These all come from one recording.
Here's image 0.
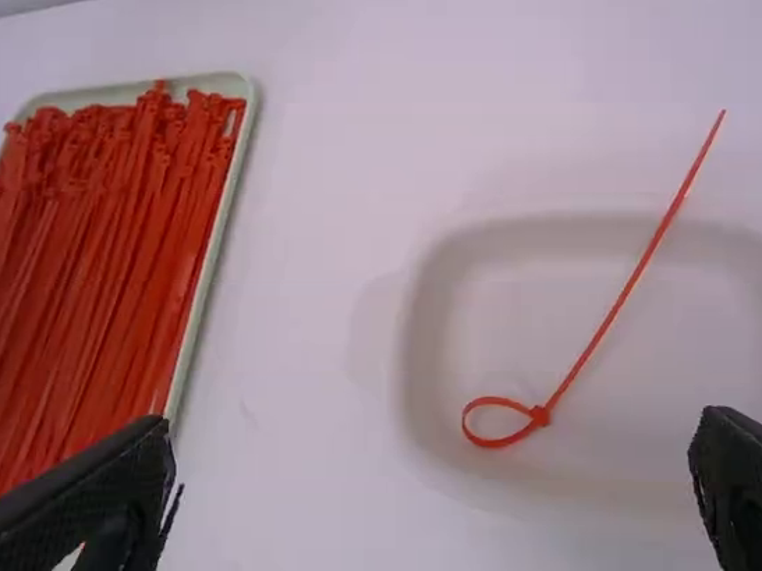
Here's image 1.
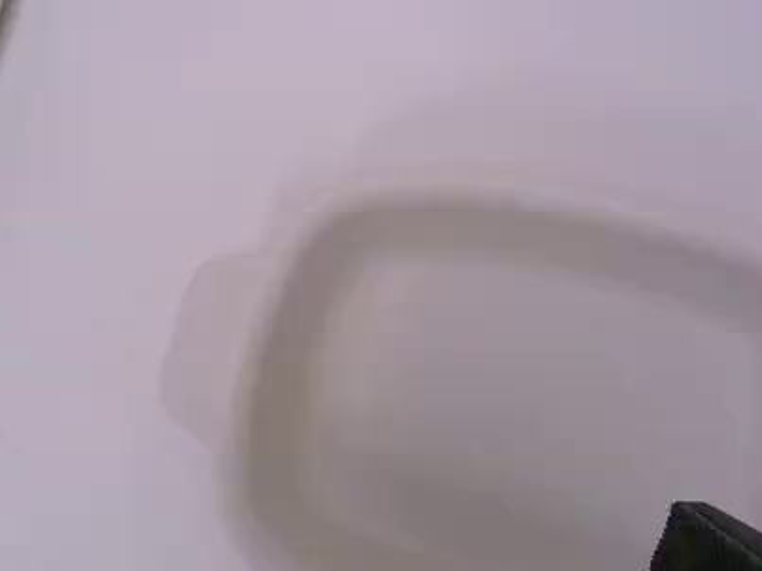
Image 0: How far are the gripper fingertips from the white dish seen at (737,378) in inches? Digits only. 8.5
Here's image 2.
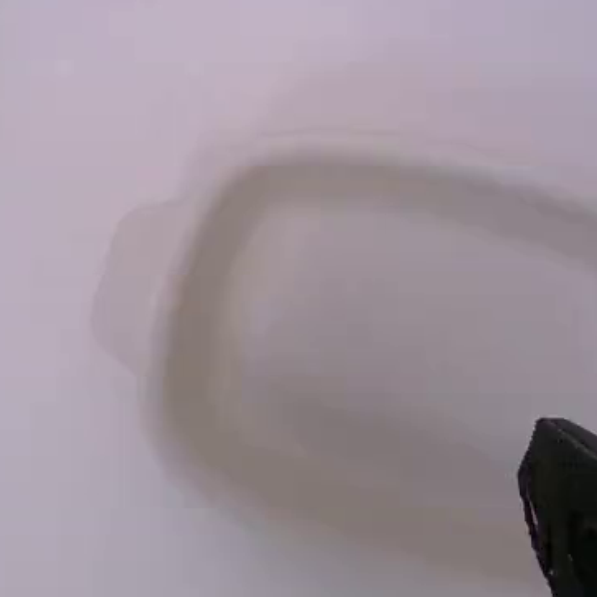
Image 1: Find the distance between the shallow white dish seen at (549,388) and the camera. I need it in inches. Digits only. 10.1
